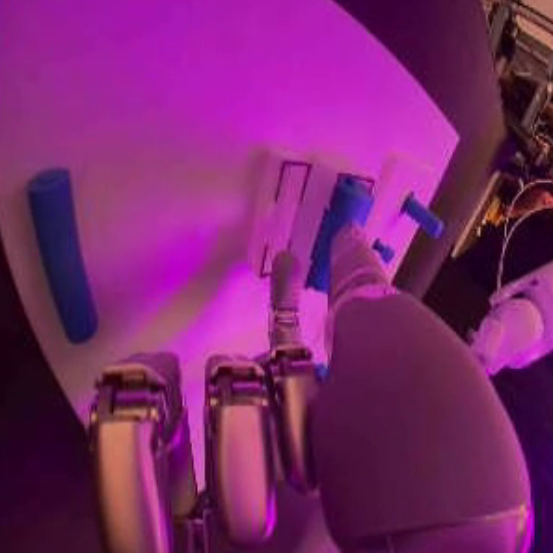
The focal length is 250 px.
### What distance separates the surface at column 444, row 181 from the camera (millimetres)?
296 millimetres.

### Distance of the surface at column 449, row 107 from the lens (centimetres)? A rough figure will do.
20 centimetres.

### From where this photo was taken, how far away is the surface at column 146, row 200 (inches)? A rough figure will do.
4 inches.

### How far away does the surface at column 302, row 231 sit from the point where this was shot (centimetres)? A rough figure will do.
15 centimetres.

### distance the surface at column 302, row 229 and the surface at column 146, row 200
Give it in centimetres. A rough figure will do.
8 centimetres.

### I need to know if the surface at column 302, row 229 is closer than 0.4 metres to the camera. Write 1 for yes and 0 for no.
1

